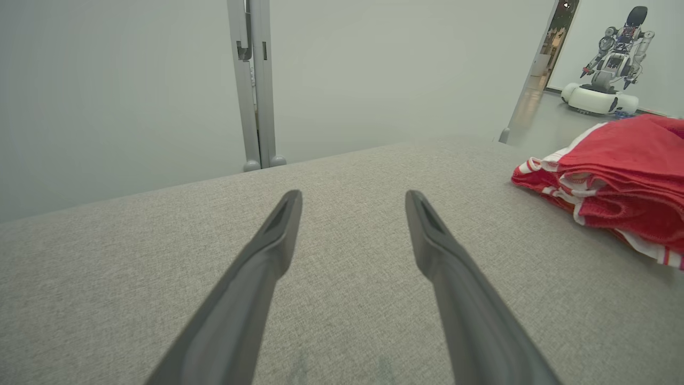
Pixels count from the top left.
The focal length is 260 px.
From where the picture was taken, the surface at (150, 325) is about 0.16 m away.
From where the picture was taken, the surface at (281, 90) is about 0.59 m away.
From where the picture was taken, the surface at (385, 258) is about 0.22 m away.
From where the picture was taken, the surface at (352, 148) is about 0.78 m away.
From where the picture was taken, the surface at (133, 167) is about 0.51 m away.
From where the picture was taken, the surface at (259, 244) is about 0.08 m away.
